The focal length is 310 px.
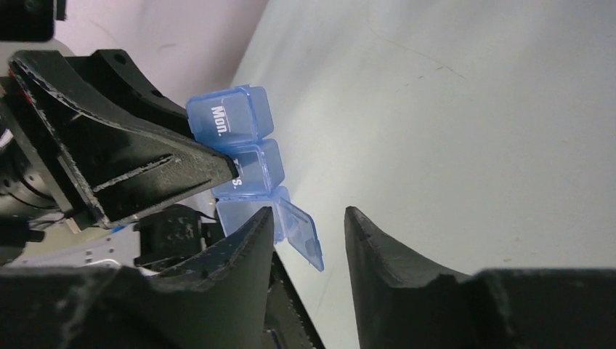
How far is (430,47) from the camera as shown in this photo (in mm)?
300

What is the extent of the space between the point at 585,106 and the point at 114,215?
0.31 metres

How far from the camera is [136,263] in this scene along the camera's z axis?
0.38m

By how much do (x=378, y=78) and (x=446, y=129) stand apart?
0.10 meters

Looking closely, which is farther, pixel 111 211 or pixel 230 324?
pixel 111 211

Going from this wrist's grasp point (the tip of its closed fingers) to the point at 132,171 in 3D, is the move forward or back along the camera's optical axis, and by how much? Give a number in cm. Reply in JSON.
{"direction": "forward", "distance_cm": 2.0}

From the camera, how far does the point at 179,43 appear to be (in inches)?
22.11

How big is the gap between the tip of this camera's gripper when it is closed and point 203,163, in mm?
61

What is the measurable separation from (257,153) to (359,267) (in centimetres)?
8.3

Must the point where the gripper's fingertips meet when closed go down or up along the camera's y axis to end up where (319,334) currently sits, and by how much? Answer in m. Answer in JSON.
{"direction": "down", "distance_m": 0.169}

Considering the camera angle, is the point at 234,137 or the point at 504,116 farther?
the point at 504,116

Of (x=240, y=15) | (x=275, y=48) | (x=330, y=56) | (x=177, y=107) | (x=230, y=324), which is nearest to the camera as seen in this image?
(x=230, y=324)

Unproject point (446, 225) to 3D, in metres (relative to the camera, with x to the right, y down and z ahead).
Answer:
(0.118, 0.043, 0.271)

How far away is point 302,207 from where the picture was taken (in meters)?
0.41

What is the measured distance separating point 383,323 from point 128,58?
0.22m

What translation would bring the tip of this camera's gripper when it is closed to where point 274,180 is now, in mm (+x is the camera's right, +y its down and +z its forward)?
(-19, -15, 15)

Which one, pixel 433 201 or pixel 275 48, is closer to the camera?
pixel 433 201

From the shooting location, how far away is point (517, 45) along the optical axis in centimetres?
24.4

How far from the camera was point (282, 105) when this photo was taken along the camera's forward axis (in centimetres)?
46.7

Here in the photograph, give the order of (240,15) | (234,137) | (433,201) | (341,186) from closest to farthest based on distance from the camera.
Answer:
(234,137)
(433,201)
(341,186)
(240,15)

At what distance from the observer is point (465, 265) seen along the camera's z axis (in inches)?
10.03

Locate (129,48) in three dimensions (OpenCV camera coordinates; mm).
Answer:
(-310, -218, 530)

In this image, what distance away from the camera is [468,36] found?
0.897 feet

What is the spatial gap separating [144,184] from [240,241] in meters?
0.10

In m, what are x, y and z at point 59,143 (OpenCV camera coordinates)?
(-0.129, -0.017, 0.159)

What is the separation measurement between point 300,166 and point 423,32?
8.43 inches

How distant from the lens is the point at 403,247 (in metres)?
0.09
